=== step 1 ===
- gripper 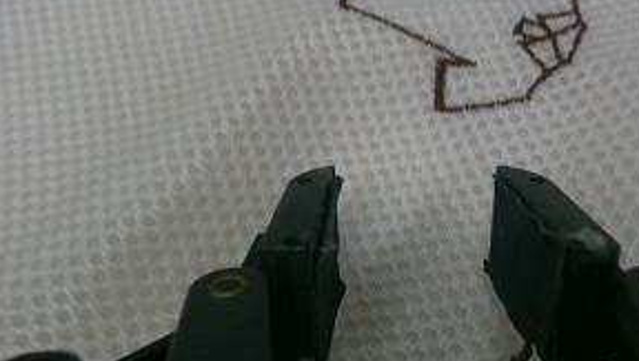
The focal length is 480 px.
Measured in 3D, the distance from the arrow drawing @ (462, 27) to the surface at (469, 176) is 0.052 metres.
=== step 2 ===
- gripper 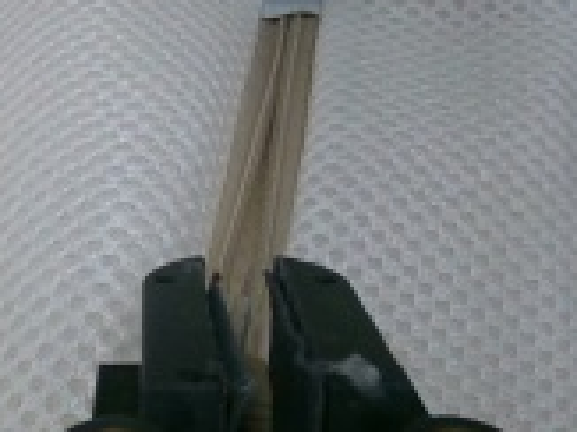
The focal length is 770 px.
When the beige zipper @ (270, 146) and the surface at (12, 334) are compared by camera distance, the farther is the beige zipper @ (270, 146).
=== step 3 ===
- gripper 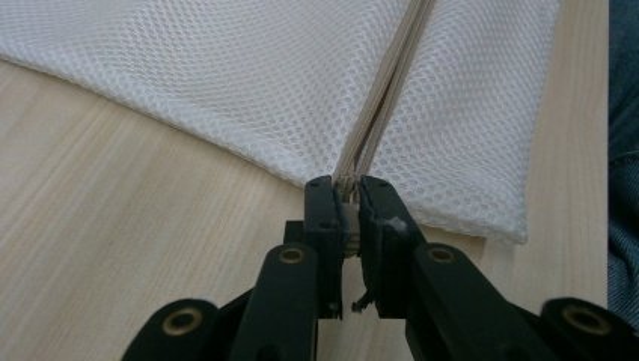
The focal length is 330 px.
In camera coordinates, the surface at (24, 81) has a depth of 0.160 metres.
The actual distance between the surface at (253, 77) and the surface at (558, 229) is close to 0.157 metres.
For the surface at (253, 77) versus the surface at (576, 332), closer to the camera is the surface at (576, 332).
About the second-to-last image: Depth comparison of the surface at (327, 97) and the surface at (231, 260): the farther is the surface at (327, 97).
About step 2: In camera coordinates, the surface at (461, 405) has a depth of 0.124 metres.
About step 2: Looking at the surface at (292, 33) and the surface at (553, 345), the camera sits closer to the surface at (553, 345).
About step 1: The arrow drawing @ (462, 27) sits 0.130 metres from the camera.
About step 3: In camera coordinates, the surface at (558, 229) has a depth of 0.139 metres.
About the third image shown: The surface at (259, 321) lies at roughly 0.056 metres from the camera.
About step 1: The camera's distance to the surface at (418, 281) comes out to 0.094 metres.
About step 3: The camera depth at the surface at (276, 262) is 0.070 metres.
